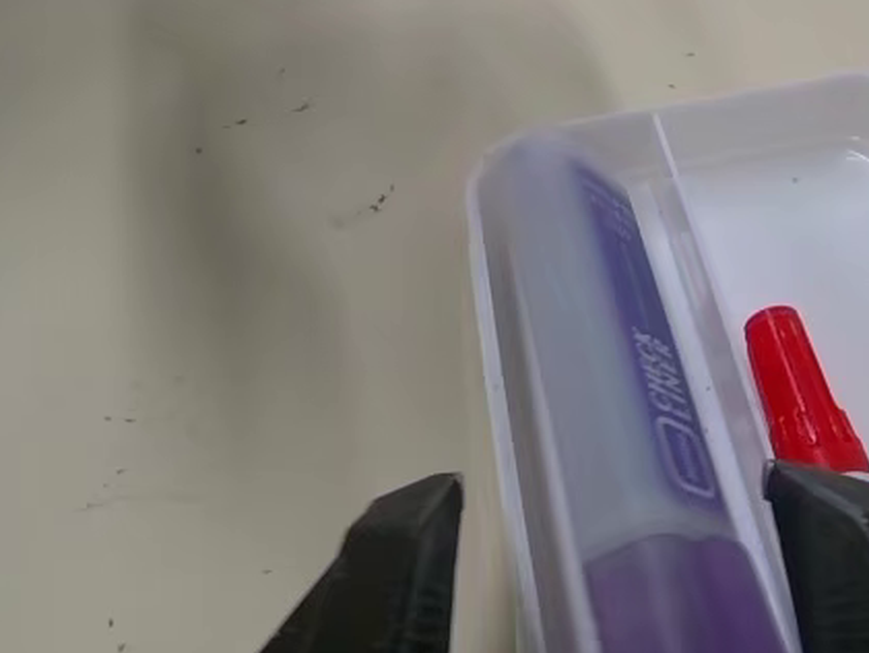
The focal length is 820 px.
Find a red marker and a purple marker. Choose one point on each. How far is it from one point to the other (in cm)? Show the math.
Red marker: at (799, 393), depth: about 13.2 cm
Purple marker: at (612, 368), depth: about 12.5 cm
Offset in the image plane: about 3.1 cm
Depth offset = 13.2 - 12.5 = 0.7 cm
Distance = sqrt(offset in the image plane^2 + depth offset^2) = sqrt(3.1^2 + 0.7^2) = 3.2 cm
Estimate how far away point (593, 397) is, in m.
0.123
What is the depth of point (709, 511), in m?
0.117
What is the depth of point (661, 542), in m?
0.110
